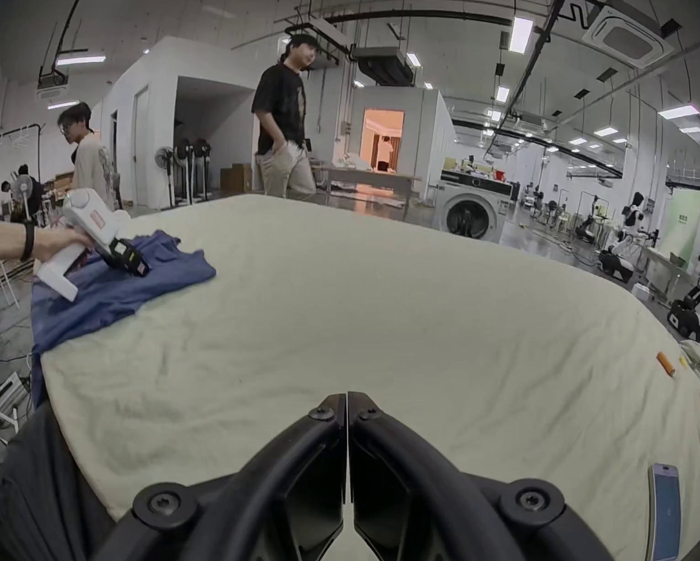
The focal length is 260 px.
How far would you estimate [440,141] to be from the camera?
21.622 ft

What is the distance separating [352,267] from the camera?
56.9cm

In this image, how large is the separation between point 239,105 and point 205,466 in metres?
6.60

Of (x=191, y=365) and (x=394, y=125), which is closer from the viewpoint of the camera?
(x=191, y=365)

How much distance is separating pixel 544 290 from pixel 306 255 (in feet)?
2.06

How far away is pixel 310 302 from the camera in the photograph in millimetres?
422

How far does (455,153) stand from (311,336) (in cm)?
879.2

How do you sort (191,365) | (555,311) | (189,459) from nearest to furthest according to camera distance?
(189,459)
(191,365)
(555,311)

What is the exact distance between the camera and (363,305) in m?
0.43

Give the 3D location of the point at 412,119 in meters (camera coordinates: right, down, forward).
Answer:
(1.627, -4.241, 5.911)

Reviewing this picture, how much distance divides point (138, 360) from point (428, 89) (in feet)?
25.01

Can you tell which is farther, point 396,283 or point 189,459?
point 396,283

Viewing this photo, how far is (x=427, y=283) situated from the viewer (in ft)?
1.76

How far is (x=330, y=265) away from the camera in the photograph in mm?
568

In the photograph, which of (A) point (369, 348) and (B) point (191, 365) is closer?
(B) point (191, 365)

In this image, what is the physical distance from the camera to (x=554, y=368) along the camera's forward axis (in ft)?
1.00

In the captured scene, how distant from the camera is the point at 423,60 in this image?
6.51 metres

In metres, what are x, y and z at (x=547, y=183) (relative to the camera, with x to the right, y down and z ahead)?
(6.009, -2.974, 6.082)

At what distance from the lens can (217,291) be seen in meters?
0.42

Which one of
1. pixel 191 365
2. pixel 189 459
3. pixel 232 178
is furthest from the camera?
pixel 232 178

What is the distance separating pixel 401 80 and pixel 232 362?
24.216ft

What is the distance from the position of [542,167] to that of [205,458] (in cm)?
912.8

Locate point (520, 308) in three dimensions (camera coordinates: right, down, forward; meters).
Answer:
(0.358, 0.057, 0.472)
